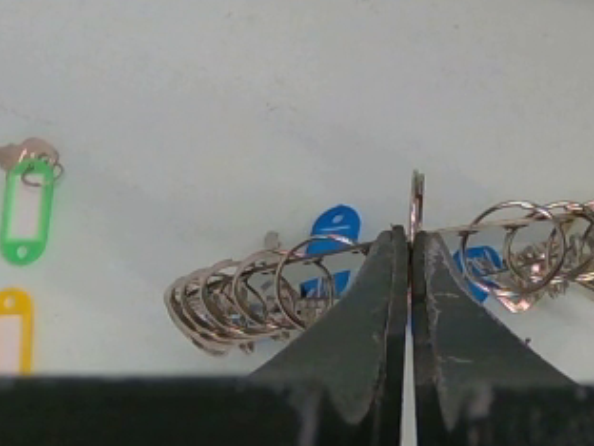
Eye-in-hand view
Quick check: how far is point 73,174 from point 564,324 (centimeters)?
Approx. 23 centimeters.
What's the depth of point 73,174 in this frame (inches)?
Approx. 14 inches.
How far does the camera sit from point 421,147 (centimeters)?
Approx. 33 centimeters.
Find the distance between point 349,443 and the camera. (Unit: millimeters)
Approx. 46 millimeters.
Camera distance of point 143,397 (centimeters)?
Approx. 4 centimeters.
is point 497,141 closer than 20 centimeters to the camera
Nope.
